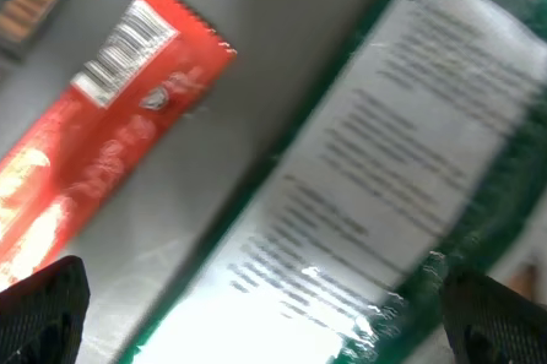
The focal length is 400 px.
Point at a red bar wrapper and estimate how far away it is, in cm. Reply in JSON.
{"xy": [73, 169], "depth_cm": 11.7}
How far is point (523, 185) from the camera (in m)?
0.12
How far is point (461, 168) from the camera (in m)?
0.12
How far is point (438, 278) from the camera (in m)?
0.12
